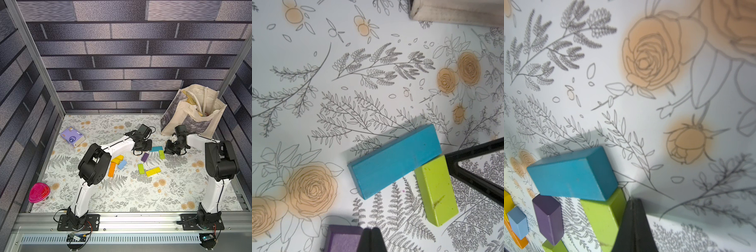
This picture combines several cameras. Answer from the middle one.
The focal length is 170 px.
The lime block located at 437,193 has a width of 3.3 centimetres.
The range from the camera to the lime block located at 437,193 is 16.5 centimetres.
